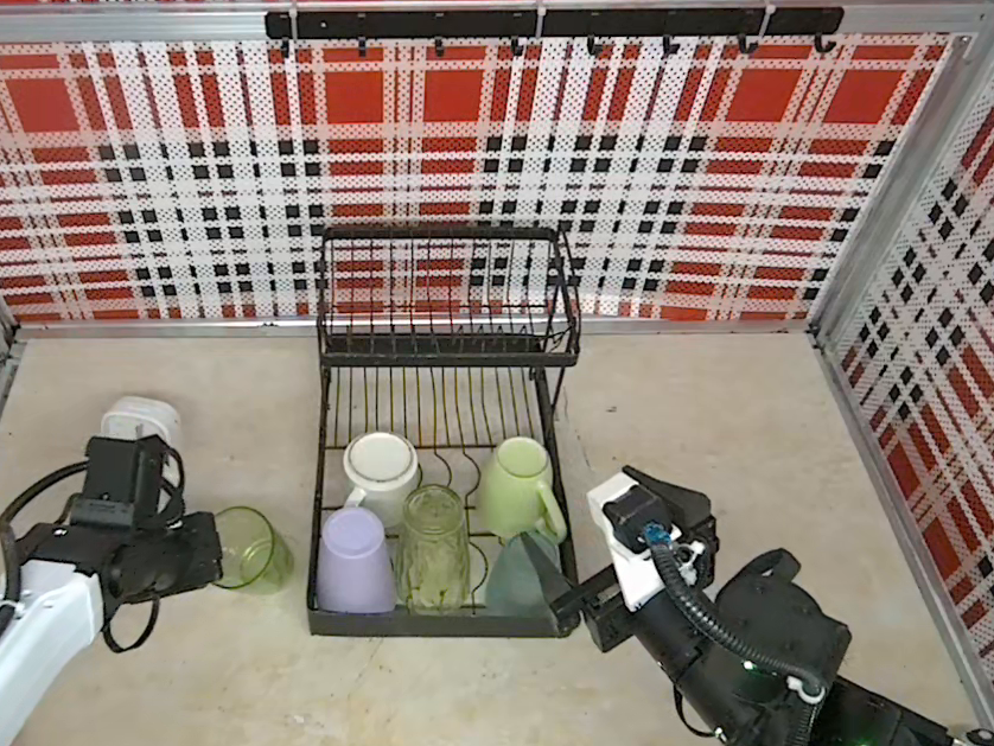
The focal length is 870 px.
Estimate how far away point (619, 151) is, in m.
1.081
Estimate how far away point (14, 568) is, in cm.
57.6
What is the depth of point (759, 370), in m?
1.206
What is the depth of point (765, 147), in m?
1.065
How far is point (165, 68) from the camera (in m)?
0.974
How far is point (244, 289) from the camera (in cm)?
126.4
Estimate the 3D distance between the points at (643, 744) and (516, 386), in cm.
46.0
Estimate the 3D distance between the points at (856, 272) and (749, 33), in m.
0.422
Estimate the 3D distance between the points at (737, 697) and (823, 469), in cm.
62.4
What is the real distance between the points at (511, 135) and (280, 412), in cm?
45.8
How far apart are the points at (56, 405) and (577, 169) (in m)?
0.747
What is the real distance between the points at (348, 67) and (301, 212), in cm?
21.8
